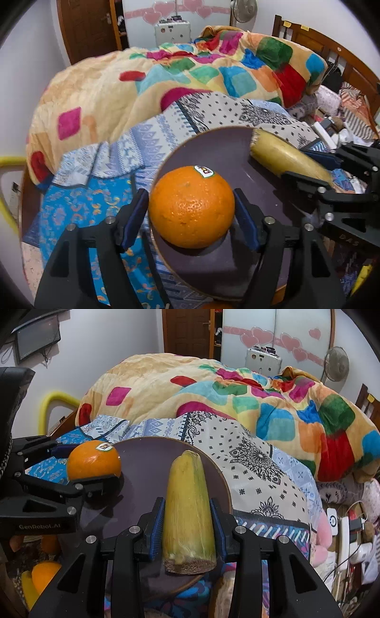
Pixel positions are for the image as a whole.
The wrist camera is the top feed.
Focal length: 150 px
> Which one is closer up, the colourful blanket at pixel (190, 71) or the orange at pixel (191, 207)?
the orange
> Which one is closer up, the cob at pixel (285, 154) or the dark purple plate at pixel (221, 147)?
the cob
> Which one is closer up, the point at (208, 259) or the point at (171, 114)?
the point at (208, 259)
